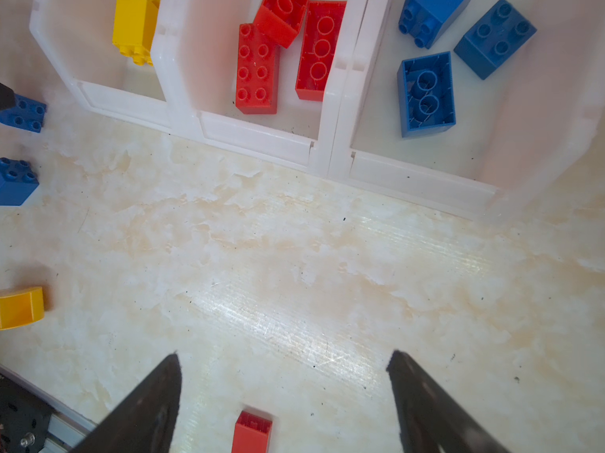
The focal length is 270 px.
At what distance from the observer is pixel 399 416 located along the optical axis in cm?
9.2

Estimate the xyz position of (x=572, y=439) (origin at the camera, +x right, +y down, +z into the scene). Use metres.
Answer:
(0.199, 0.148, 0.217)

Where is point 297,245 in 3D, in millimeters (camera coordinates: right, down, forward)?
(-5, 15, 241)

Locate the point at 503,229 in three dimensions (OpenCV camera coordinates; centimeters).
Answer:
(15.2, 0.2, 21.5)

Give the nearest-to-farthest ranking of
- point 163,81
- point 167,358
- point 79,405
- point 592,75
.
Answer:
1. point 167,358
2. point 592,75
3. point 163,81
4. point 79,405

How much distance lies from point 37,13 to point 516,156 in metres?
0.348

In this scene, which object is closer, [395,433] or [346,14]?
[346,14]

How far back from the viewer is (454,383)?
227 millimetres

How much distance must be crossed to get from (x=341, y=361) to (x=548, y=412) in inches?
6.05

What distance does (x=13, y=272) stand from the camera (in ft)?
0.972

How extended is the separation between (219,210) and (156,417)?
0.191 meters

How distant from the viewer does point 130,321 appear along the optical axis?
274 mm

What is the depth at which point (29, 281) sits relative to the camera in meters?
0.293

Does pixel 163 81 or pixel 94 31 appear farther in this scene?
pixel 94 31

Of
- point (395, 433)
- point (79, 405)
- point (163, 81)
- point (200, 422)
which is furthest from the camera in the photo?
point (79, 405)

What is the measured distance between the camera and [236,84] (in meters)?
0.218

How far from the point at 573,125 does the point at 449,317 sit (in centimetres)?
14.5

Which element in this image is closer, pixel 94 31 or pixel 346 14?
pixel 346 14

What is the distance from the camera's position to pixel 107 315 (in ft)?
0.914

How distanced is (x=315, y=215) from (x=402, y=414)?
0.532 ft

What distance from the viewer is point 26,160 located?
11.21 inches

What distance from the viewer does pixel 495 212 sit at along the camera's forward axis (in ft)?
0.593

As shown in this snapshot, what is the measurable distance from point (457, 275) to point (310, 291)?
118mm
